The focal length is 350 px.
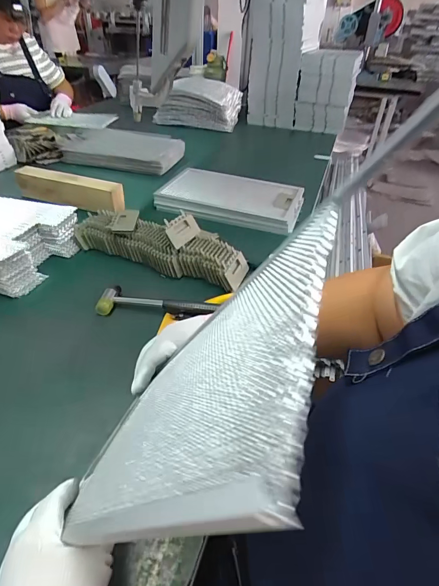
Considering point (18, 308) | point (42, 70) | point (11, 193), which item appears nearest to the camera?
point (18, 308)

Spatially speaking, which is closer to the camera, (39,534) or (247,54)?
(39,534)

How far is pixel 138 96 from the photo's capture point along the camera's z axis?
0.468 metres

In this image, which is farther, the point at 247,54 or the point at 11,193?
the point at 247,54

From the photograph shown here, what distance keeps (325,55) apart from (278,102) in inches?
9.24

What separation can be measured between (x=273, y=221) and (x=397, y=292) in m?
0.492

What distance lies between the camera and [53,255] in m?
0.692

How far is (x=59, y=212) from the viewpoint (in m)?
0.724

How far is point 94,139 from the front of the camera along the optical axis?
1128 mm

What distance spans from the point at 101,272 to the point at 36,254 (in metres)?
0.132

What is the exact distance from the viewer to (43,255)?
2.262ft

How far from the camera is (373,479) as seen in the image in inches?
7.89

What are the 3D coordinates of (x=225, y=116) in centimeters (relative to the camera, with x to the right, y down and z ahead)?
(2.4, -69.6, 139.6)

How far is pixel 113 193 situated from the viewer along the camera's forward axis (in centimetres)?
80.7

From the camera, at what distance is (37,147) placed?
106.6 cm

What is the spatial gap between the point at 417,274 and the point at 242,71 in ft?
5.214

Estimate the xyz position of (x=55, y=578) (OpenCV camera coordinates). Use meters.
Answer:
(-0.110, 0.192, 0.238)

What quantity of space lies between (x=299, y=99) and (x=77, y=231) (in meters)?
1.123

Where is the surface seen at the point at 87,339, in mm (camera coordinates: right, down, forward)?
(-197, 69, 528)

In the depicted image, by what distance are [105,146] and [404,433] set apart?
1.189 m

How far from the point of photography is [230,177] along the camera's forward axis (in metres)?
0.951

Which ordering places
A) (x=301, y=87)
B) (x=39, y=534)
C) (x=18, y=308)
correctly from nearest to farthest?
1. (x=39, y=534)
2. (x=18, y=308)
3. (x=301, y=87)

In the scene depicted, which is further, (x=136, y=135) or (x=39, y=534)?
(x=136, y=135)
